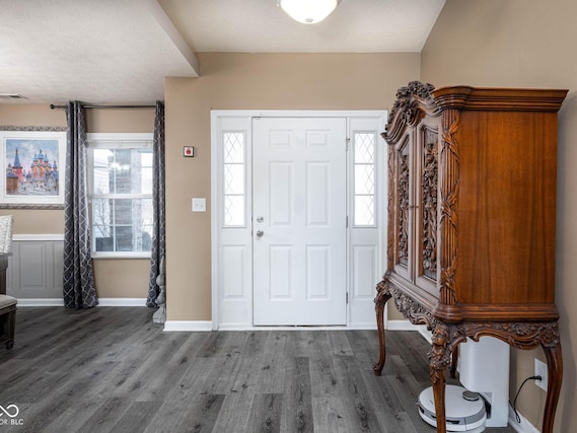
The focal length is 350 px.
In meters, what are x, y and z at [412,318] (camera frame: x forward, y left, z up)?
(1.78, -0.63, -0.52)

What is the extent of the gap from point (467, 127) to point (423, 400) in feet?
4.97

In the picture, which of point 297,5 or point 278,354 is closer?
point 297,5

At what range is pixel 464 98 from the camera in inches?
56.3

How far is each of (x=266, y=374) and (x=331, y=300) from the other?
111 centimetres

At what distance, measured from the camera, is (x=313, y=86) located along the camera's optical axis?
334 centimetres

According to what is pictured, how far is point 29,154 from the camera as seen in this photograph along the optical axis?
14.4 ft

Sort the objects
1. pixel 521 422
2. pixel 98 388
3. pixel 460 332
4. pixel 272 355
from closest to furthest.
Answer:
pixel 460 332 < pixel 521 422 < pixel 98 388 < pixel 272 355

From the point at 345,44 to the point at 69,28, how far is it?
7.10 ft

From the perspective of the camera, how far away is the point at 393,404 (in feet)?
6.82

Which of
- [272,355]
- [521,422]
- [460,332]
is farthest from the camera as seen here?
[272,355]

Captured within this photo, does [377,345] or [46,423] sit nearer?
[46,423]

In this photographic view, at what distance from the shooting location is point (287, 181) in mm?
3379

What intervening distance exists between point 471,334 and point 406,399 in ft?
2.99

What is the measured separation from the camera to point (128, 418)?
6.56 feet

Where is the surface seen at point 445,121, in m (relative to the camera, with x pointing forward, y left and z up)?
(1.47, -0.67, 0.40)

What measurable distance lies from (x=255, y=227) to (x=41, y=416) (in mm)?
2018

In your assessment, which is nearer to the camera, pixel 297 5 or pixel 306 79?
pixel 297 5

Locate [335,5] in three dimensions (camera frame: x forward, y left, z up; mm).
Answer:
(2091, -280, 1257)

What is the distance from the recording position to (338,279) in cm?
339

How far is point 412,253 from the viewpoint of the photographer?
188 centimetres

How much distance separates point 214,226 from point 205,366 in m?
1.26

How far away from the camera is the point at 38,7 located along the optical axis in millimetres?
2288
